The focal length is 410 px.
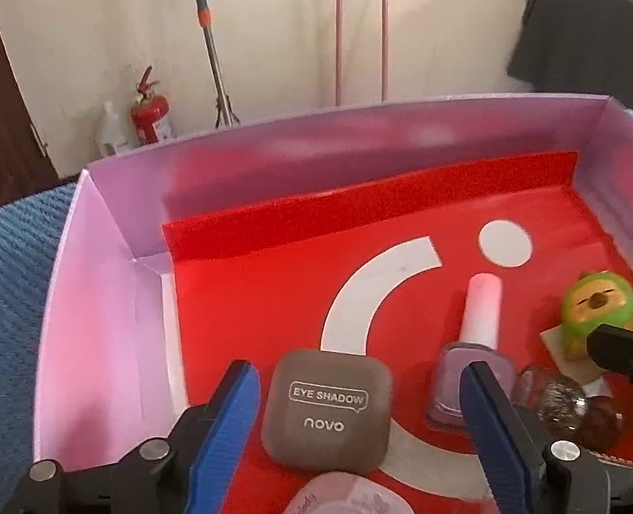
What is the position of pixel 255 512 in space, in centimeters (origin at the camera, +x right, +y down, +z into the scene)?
(-2.6, 9.7, 13.3)

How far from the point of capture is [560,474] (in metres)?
0.06

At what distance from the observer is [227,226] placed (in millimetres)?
195

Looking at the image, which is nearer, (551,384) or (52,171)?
(551,384)

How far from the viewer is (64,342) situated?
0.12m

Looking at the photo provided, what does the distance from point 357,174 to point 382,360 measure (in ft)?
0.30

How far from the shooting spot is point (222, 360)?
175 millimetres

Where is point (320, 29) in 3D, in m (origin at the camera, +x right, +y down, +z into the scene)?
(-0.003, -0.711, 1.135)

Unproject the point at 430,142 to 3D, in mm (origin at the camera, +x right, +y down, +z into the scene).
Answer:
(58, -60, 199)

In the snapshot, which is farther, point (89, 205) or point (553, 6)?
point (553, 6)

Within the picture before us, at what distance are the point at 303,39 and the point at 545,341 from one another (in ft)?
4.03

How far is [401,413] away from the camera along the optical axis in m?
0.16

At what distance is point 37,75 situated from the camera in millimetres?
974

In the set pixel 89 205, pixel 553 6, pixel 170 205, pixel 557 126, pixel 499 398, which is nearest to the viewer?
pixel 499 398

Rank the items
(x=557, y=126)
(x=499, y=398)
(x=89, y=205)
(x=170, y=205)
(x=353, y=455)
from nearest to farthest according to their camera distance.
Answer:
(x=499, y=398) → (x=353, y=455) → (x=89, y=205) → (x=170, y=205) → (x=557, y=126)

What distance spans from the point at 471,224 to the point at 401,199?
0.04 m

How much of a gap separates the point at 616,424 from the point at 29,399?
10.82 inches

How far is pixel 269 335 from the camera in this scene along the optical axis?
18.2 centimetres

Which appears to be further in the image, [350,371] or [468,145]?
[468,145]

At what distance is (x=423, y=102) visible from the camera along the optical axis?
182mm

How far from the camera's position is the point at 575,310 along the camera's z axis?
0.515 ft

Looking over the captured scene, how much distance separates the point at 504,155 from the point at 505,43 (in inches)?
56.99

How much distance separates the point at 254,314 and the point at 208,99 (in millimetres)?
1228
